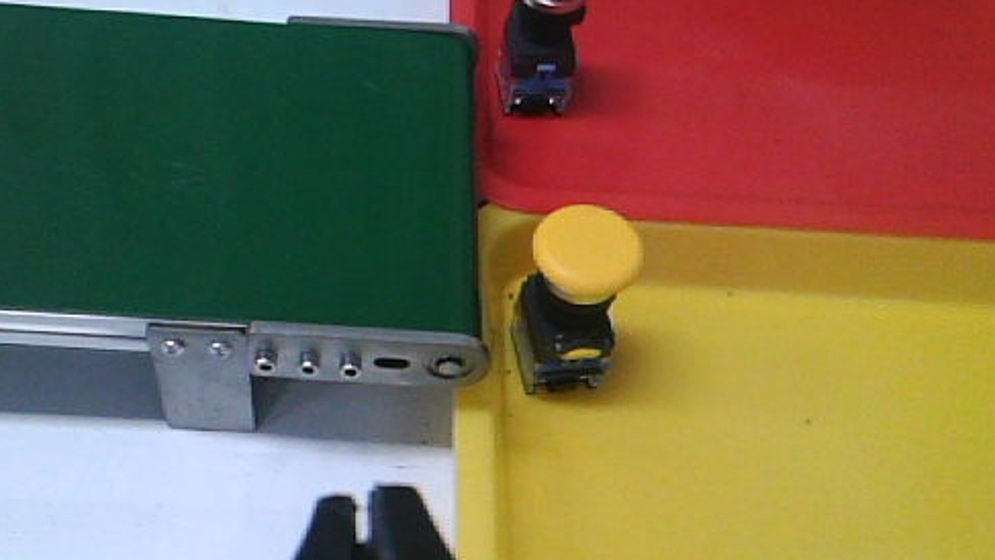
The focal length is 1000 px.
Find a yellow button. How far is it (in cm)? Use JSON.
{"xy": [587, 252], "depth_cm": 34.1}
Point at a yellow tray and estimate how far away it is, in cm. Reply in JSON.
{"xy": [777, 544], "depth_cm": 36.1}
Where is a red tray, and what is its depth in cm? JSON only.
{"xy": [818, 74], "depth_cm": 50.7}
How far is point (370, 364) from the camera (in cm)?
33.7
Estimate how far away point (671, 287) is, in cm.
42.6
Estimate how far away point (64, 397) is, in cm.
39.0
